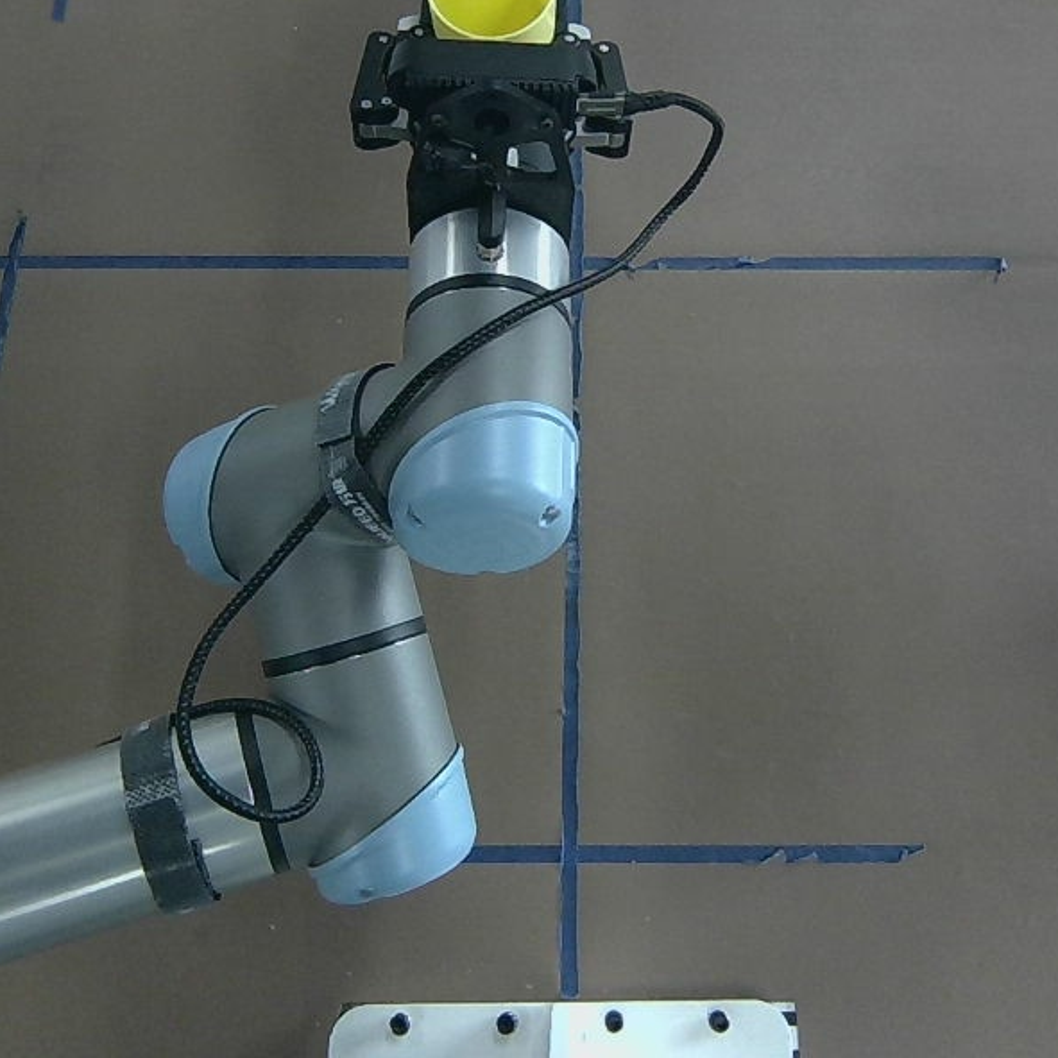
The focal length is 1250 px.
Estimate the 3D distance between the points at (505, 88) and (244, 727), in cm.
29.3
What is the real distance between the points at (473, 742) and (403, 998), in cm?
14.9
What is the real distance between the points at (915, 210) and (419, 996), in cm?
62.0
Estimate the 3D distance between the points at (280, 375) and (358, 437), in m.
0.366
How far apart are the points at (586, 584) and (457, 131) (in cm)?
37.3
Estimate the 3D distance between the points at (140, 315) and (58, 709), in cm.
27.4
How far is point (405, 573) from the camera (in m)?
0.570
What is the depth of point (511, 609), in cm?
81.1
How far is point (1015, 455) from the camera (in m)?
0.851
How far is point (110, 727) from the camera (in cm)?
78.0
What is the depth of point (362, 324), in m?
0.882
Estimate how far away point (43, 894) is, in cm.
50.0
